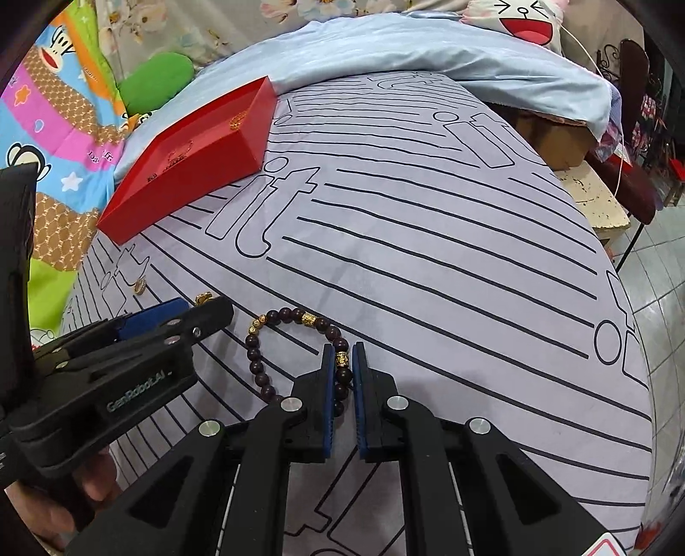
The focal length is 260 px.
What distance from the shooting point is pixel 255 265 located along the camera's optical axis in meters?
0.175

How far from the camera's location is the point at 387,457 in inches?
2.39

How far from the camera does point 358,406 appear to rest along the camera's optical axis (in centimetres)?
7.5

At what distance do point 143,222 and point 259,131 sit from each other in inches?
6.87

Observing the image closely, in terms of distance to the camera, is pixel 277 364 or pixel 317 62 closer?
pixel 277 364

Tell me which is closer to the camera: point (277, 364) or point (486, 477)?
point (486, 477)

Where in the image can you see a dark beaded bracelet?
(274, 320)

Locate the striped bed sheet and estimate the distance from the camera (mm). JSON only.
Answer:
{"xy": [427, 257], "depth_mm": 145}

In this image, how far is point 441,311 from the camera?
129mm

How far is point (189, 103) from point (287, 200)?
55.5 cm

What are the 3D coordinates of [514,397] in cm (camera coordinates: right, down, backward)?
(8.1, 5.2, -9.9)

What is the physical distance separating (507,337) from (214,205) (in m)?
0.256

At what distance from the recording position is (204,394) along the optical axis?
139 mm

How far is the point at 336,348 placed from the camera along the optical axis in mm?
129

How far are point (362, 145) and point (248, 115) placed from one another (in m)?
0.121

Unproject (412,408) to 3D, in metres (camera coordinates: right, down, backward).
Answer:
(0.019, 0.035, -0.069)

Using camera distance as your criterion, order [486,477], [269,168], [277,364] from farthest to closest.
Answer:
1. [269,168]
2. [277,364]
3. [486,477]

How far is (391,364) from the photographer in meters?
0.123

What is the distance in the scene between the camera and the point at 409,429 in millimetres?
61
